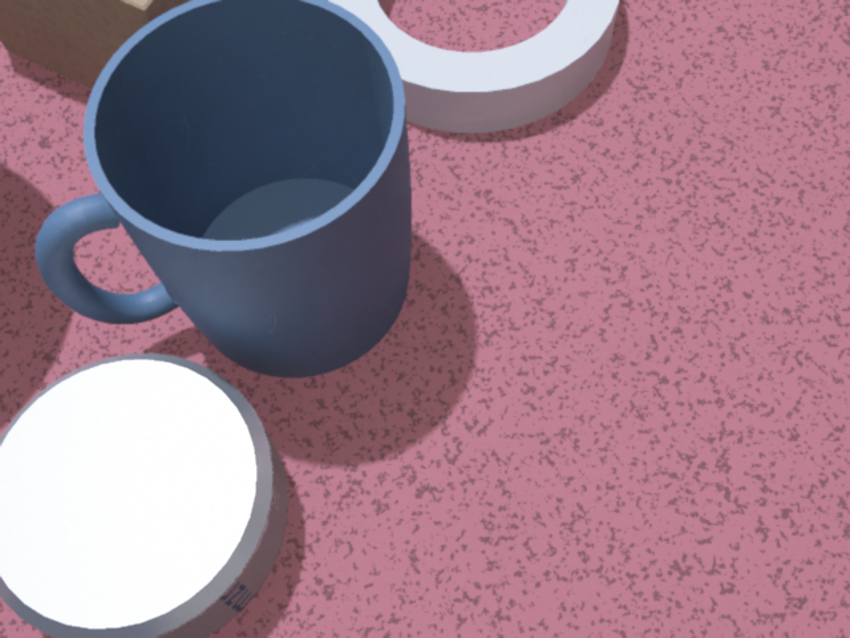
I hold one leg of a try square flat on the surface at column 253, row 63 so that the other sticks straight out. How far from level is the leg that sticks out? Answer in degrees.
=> Approximately 1°.
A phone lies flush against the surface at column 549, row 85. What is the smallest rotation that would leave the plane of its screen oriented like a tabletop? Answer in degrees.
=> Approximately 90°.
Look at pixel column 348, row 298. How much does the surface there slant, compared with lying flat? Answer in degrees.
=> Approximately 88°.
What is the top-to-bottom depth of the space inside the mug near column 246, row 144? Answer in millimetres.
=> Approximately 87 millimetres.
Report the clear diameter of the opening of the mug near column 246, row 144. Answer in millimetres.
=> Approximately 79 millimetres.
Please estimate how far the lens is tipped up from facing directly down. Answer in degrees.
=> Approximately 25°.
